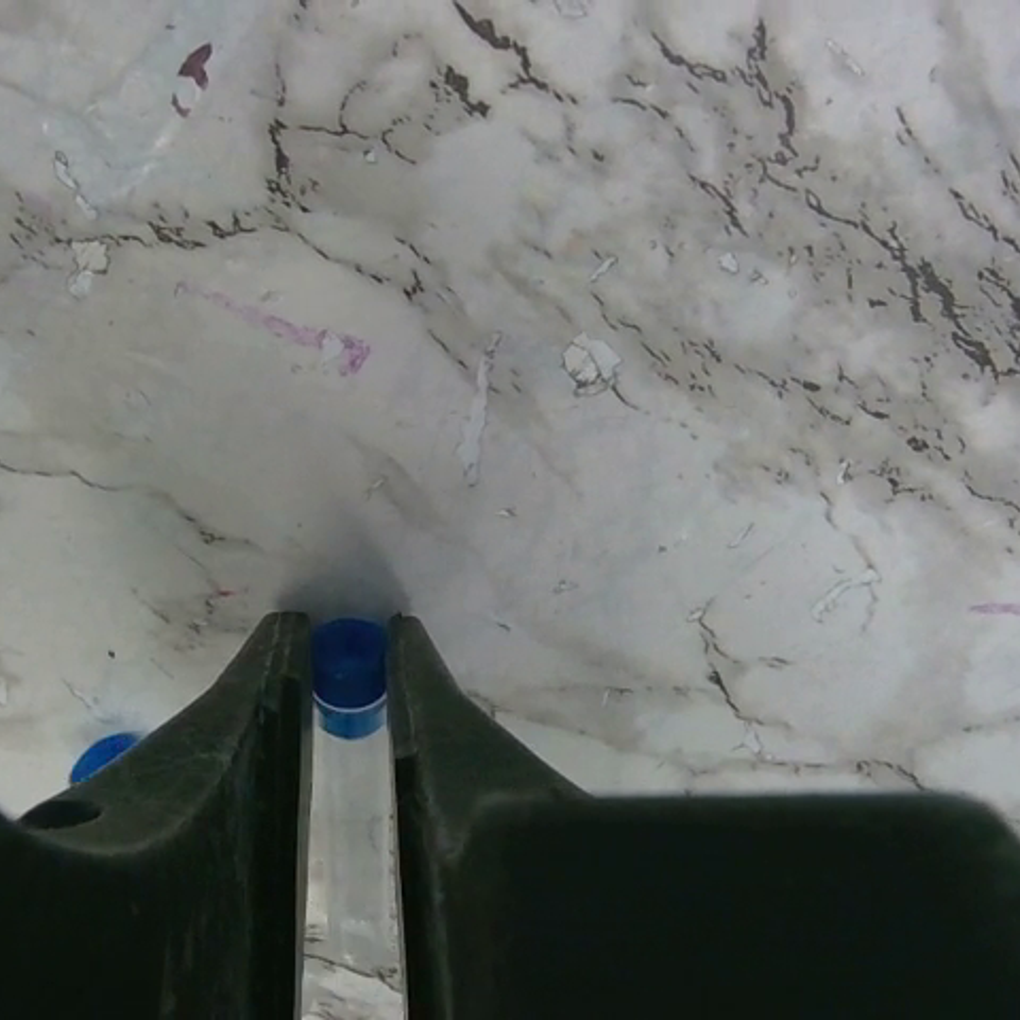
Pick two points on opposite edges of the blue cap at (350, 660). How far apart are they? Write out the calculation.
Actual span ~ 2.0 cm
Edge pixels: (350, 619), (350, 738)
Span in the image = 738 - 619 = 119 px
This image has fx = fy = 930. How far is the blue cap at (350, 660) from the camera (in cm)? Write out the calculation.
Depth = focal length * actual span / span in the image = 930 * 2.0 / 119 = 15.6 cm
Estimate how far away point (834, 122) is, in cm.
10.8
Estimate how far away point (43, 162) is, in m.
0.112
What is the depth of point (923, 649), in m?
0.152
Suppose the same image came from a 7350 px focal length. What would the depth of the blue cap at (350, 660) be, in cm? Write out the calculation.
Depth = focal length * actual span / span in the image = 7350 * 2.0 / 119 = 123.5 cm
